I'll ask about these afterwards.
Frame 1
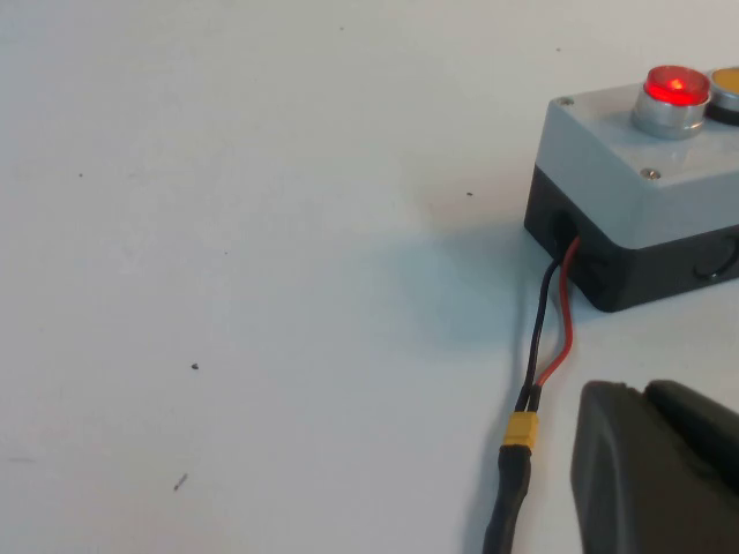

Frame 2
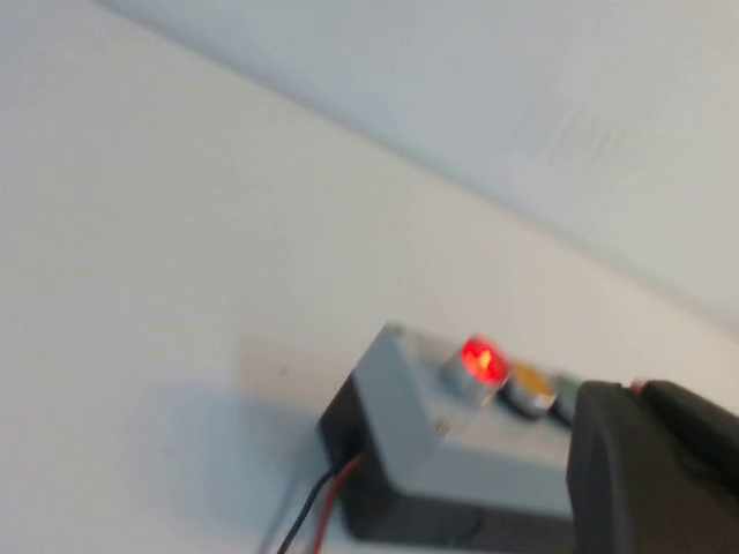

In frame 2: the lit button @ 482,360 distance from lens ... 0.315 m
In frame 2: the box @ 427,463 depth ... 0.295 m
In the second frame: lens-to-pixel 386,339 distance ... 0.335 m
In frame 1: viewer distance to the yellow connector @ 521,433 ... 0.248 m
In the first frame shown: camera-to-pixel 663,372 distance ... 0.280 m
